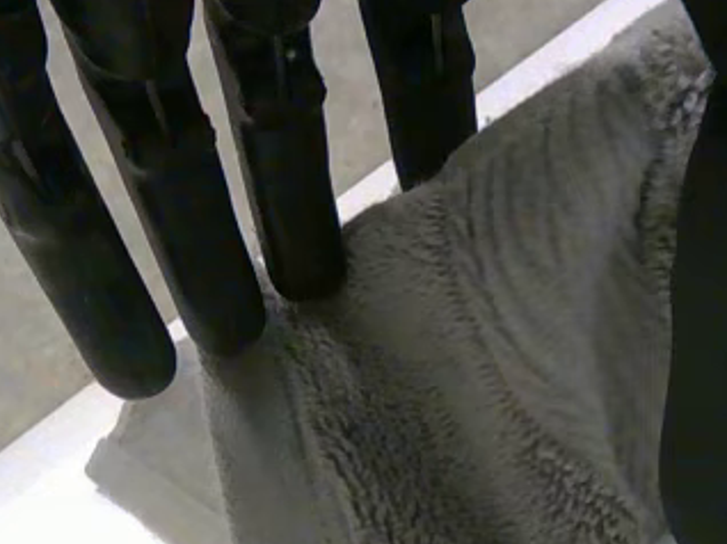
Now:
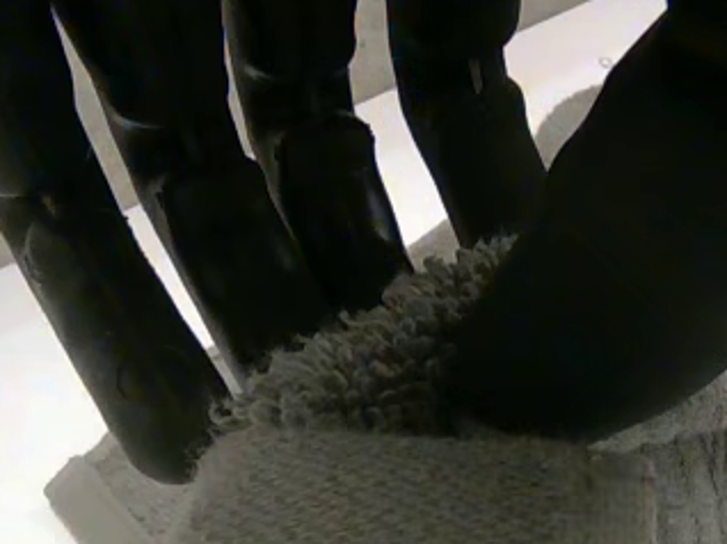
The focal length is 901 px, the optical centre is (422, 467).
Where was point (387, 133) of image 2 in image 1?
hidden
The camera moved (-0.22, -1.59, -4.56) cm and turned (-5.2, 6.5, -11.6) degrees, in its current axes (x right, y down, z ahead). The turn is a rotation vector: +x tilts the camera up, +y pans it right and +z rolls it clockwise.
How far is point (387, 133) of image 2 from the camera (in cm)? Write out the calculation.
In image 1: hidden, so can't triangulate
Estimated depth ≈ 60.9 cm
